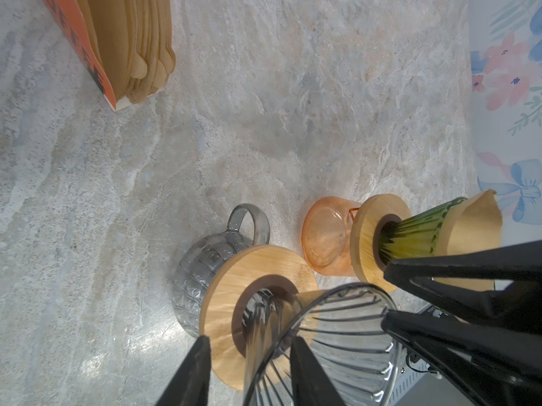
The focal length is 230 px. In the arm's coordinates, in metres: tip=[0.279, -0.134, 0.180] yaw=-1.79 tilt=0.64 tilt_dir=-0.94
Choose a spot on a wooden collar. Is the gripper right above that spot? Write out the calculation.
Wooden collar: at (234, 275)
Where the gripper would land: (203, 295)
Error right in the image ≈ 0.021 m
Error up in the image ≈ 0.011 m
Image right, in the arm's axes = (cos(yaw), sin(yaw)) = (cos(-1.79), sin(-1.79)) = (-0.217, -0.976)
Image up, in the arm's axes = (-sin(yaw), cos(yaw)) = (0.976, -0.217)
Move = error right × image right + error up × image up = 0.021 × (-0.217, -0.976) + 0.011 × (0.976, -0.217) = (0.006, -0.023) m
Goal = tip + move = (0.279, -0.134) + (0.006, -0.023) = (0.285, -0.157) m
Distance to move = √(0.006² + (-0.023)²) = 0.024 m
Lined up (within 0.02 m)? 0.024 ≥ 0.02, so no
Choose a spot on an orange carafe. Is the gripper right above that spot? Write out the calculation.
Orange carafe: at (325, 235)
Where the gripper would land: (203, 295)
Error right in the image ≈ 0.186 m
Error up in the image ≈ 0.024 m
Image right, in the arm's axes = (cos(yaw), sin(yaw)) = (cos(-1.79), sin(-1.79)) = (-0.217, -0.976)
Image up, in the arm's axes = (-sin(yaw), cos(yaw)) = (0.976, -0.217)
Move = error right × image right + error up × image up = 0.186 × (-0.217, -0.976) + 0.024 × (0.976, -0.217) = (-0.017, -0.187) m
Goal = tip + move = (0.279, -0.134) + (-0.017, -0.187) = (0.262, -0.321) m
Distance to move = √((-0.017)² + (-0.187)²) = 0.188 m
Lined up (within 0.02 m)? 0.188 ≥ 0.02, so no
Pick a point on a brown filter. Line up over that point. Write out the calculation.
Brown filter: at (473, 224)
Where the gripper would land: (203, 295)
Error right in the image ≈ 0.208 m
Error up in the image ≈ 0.043 m
Image right, in the arm's axes = (cos(yaw), sin(yaw)) = (cos(-1.79), sin(-1.79)) = (-0.217, -0.976)
Image up, in the arm's axes = (-sin(yaw), cos(yaw)) = (0.976, -0.217)
Move = error right × image right + error up × image up = 0.208 × (-0.217, -0.976) + 0.043 × (0.976, -0.217) = (-0.003, -0.212) m
Goal = tip + move = (0.279, -0.134) + (-0.003, -0.212) = (0.276, -0.346) m
Distance to move = √((-0.003)² + (-0.212)²) = 0.212 m
Lined up already (within 0.02 m)? 0.212 ≥ 0.02, so no
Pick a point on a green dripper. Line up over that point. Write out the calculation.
Green dripper: at (409, 232)
Where the gripper would land: (203, 295)
Error right in the image ≈ 0.184 m
Error up in the image ≈ 0.035 m
Image right, in the arm's axes = (cos(yaw), sin(yaw)) = (cos(-1.79), sin(-1.79)) = (-0.217, -0.976)
Image up, in the arm's axes = (-sin(yaw), cos(yaw)) = (0.976, -0.217)
Move = error right × image right + error up × image up = 0.184 × (-0.217, -0.976) + 0.035 × (0.976, -0.217) = (-0.006, -0.187) m
Goal = tip + move = (0.279, -0.134) + (-0.006, -0.187) = (0.273, -0.321) m
Distance to move = √((-0.006)² + (-0.187)²) = 0.187 m
Lined up already (within 0.02 m)? 0.187 ≥ 0.02, so no
